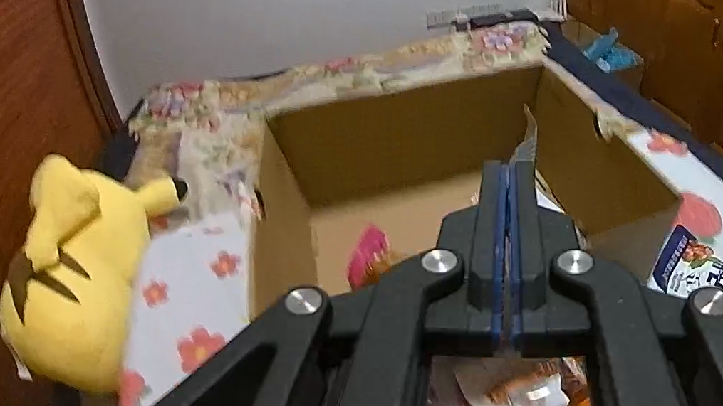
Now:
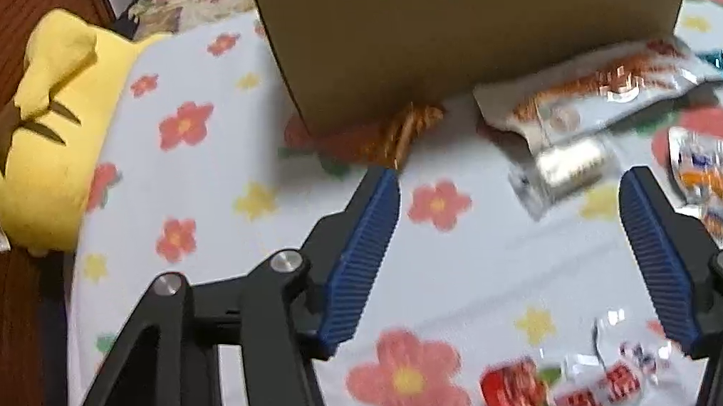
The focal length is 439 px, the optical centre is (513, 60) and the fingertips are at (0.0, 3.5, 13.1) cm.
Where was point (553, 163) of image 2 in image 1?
out of view
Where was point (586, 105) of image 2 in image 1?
[552, 387]
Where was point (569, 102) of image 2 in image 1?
[536, 385]
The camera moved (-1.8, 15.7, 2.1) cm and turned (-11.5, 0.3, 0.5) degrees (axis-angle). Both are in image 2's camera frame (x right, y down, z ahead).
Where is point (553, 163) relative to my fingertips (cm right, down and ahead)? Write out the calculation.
Same point in image 1: out of view, so can't triangulate
Estimated depth: about 24.4 cm
Right of the camera = (x - centre x) * depth / focal length = (553 - 513) * 24.4 / 439 = 2.2 cm
Down from the camera = (y - centre y) * depth / focal length = (163 - 60) * 24.4 / 439 = 5.7 cm
From the fingertips = (right, down, depth) - fingertips = (2.2, 5.7, 24.4) - (0.0, 3.5, 13.1) = (2.2, 2.2, 11.3) cm
Between the fingers? no
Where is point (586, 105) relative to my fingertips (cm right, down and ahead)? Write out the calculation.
Same point in image 1: (552, 387)
Lens distortion: too large to triangulate
Estimated depth: about 28.0 cm
Right of the camera = (x - centre x) * depth / focal length = (586 - 513) * 28.0 / 439 = 4.7 cm
Down from the camera = (y - centre y) * depth / focal length = (105 - 60) * 28.0 / 439 = 2.9 cm
From the fingertips = (right, down, depth) - fingertips = (4.7, 2.9, 28.0) - (0.0, 3.5, 13.1) = (4.7, -0.6, 14.9) cm
Between the fingers? no
